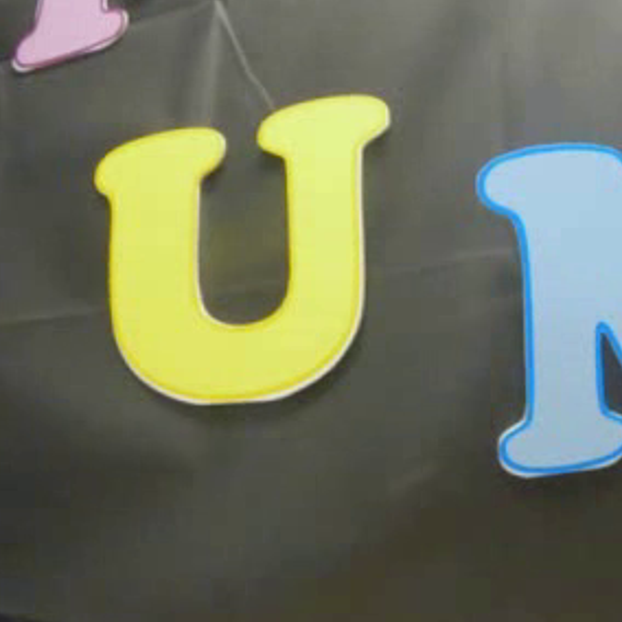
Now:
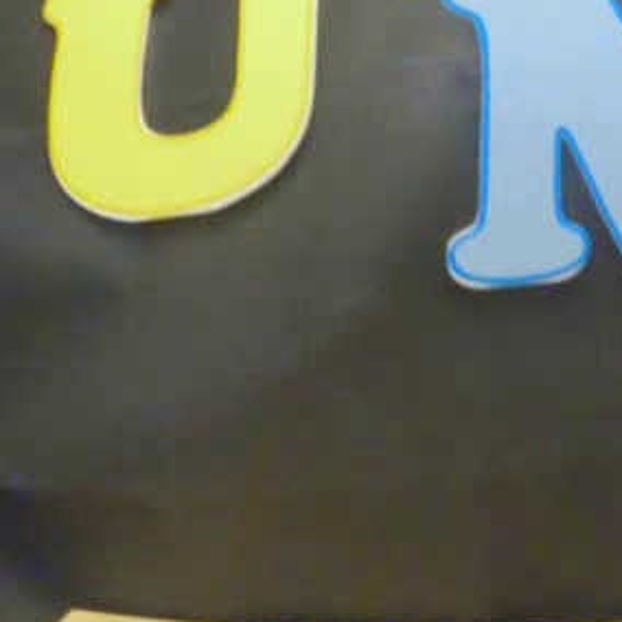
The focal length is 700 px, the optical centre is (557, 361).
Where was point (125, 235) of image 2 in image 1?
[194, 416]
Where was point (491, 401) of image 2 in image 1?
[545, 571]
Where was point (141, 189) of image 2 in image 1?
[206, 375]
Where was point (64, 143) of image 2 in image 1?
[128, 323]
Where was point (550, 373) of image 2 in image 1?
[599, 544]
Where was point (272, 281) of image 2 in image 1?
[336, 463]
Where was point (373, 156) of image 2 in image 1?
[424, 348]
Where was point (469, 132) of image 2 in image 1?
[514, 328]
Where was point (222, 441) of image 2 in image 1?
[294, 604]
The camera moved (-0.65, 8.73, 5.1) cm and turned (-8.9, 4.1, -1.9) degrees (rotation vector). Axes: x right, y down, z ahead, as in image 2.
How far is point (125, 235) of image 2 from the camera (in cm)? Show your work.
Same point in image 1: (194, 416)
Lens distortion: too large to triangulate
Depth by eye ~ 57.9 cm
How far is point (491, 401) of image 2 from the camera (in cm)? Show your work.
Same point in image 1: (545, 571)
Lens distortion: too large to triangulate
Depth by eye ~ 63.8 cm
